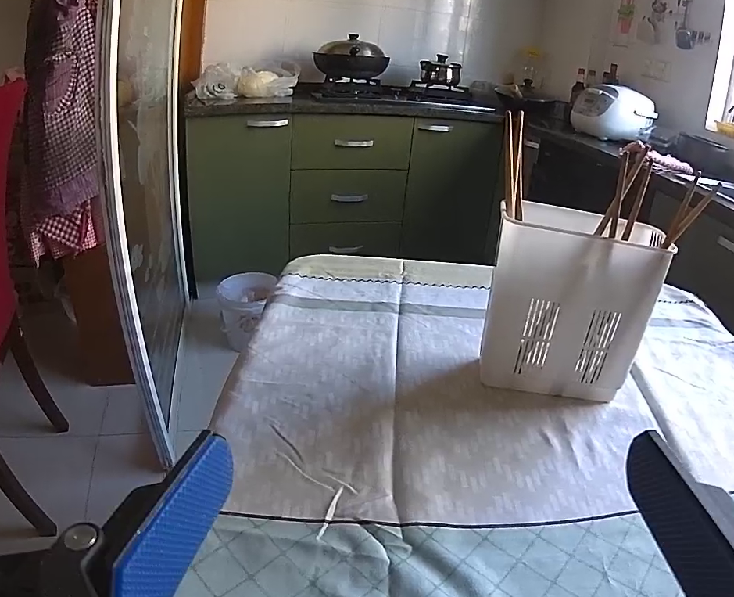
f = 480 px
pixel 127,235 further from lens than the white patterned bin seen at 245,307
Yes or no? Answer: no
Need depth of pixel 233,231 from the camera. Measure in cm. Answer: 185.0cm
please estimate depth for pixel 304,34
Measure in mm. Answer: 2000mm
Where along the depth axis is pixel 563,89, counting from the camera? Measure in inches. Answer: 82.6in
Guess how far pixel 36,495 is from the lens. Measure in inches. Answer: 39.6in
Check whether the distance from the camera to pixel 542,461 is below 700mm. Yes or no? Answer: yes
